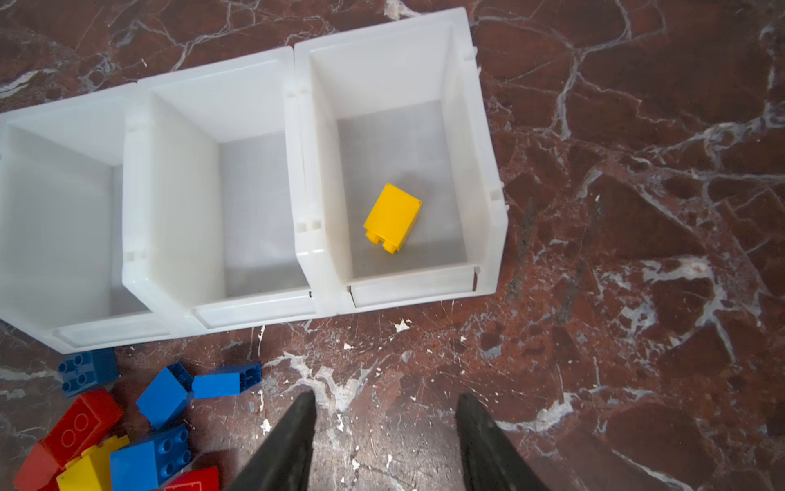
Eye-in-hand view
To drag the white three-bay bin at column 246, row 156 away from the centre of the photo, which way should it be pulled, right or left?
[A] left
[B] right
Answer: A
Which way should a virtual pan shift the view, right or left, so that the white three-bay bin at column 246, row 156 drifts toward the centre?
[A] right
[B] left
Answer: B
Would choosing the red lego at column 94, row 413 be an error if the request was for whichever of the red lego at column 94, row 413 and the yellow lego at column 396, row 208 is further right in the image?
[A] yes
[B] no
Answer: A
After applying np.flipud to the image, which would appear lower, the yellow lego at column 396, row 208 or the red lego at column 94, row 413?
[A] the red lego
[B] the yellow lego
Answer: B
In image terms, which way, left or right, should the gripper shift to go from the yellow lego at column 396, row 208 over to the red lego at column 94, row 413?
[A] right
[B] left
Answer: B
